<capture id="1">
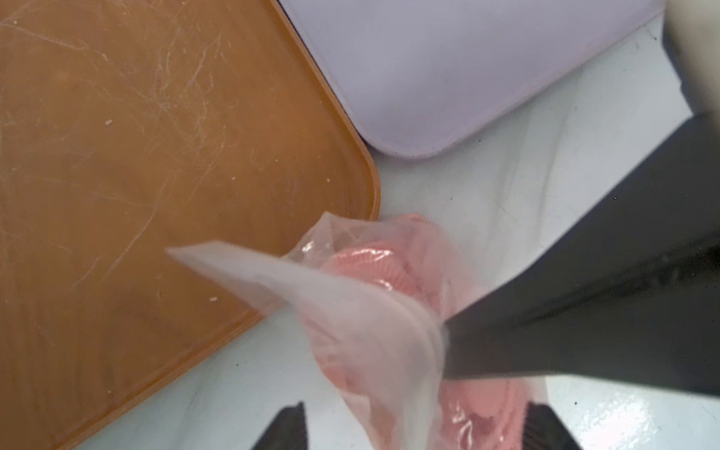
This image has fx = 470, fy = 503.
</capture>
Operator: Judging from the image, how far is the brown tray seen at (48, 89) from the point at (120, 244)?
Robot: about 8.5 centimetres
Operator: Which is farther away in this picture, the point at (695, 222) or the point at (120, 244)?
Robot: the point at (120, 244)
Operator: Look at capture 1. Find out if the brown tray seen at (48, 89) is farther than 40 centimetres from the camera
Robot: no
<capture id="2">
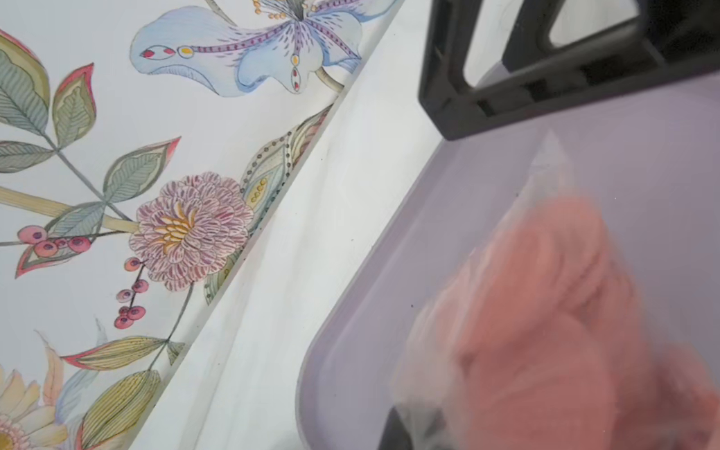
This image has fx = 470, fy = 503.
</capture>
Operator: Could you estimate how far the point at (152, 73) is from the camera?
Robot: about 33.2 centimetres
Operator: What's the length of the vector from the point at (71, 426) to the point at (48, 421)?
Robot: about 1.7 centimetres
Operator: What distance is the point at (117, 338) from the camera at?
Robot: about 38.3 centimetres
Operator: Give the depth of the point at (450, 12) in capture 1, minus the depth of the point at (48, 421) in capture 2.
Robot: -13.3 centimetres
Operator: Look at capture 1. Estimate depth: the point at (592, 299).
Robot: about 8.4 centimetres
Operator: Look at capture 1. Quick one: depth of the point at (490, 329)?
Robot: about 9.9 centimetres
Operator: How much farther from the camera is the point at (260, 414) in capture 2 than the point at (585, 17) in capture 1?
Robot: 4.7 centimetres
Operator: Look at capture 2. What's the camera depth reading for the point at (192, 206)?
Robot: about 37.8 centimetres
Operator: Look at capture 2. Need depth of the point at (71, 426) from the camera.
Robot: about 39.0 centimetres
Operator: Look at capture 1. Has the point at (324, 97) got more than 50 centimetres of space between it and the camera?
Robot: no
